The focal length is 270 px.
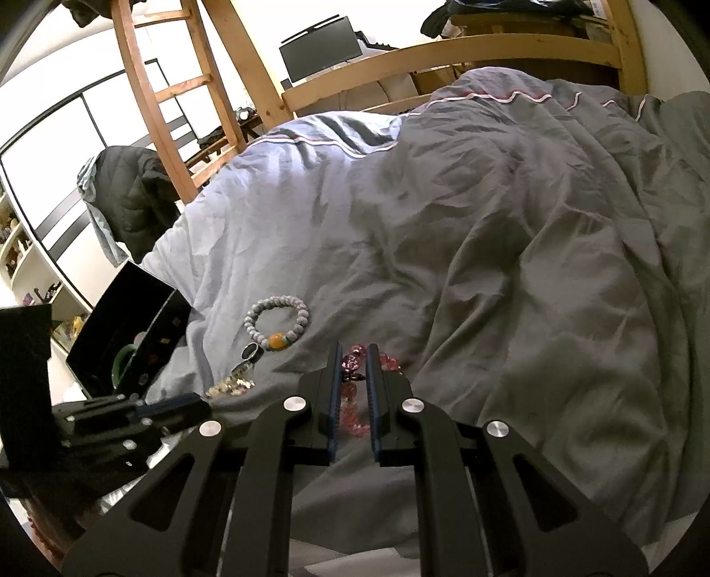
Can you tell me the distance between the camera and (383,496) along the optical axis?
107mm

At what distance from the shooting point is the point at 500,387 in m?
0.117

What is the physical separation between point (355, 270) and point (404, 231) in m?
0.053

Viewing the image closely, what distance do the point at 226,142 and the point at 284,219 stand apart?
1.664 metres

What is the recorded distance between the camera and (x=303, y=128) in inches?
18.58

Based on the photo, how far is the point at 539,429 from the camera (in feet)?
0.276

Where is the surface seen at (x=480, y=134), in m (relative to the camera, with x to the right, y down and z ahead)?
(0.137, -0.167, 0.245)

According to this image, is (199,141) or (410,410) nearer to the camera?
(410,410)

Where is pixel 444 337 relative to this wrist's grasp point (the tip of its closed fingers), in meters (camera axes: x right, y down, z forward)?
(0.056, -0.004, 0.038)

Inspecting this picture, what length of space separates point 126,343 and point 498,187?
1.541ft

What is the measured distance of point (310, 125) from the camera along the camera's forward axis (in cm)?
47.7

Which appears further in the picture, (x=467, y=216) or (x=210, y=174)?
(x=210, y=174)

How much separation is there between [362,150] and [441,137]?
0.716 feet

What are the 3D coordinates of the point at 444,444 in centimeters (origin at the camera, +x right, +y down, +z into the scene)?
(2.3, 4.1, 6.1)

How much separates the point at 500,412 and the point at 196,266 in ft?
1.250

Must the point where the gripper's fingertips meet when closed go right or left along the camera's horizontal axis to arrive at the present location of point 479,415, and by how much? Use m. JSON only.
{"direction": "right", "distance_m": 0.064}

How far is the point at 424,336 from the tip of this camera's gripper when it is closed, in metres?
0.068

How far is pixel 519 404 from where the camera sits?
10.2 centimetres

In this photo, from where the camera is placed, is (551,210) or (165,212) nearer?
(551,210)

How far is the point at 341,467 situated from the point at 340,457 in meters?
0.011

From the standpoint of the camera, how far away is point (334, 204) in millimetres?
322

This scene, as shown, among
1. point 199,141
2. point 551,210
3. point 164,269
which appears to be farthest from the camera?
point 199,141

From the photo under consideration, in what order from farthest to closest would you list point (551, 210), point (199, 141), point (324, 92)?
point (199, 141) → point (324, 92) → point (551, 210)

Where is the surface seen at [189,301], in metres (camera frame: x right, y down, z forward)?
(-0.214, 0.019, 0.307)

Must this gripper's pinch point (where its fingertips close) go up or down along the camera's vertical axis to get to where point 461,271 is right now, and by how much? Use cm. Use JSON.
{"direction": "up", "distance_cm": 4.7}

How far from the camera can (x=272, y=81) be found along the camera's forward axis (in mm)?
599

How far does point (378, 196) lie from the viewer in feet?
0.945
